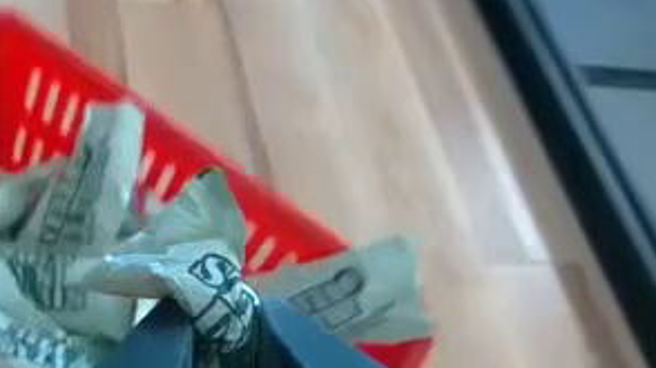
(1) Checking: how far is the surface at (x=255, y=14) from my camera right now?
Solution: It's roughly 12.7 in from the lens.
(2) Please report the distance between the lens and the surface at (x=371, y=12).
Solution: I'd say 14.0 in.
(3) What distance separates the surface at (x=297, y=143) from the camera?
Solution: Close to 11.4 in.
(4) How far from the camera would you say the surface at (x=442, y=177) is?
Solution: Approximately 12.3 in.
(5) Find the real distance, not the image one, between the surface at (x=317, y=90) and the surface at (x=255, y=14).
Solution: About 1.8 in, straight-line.
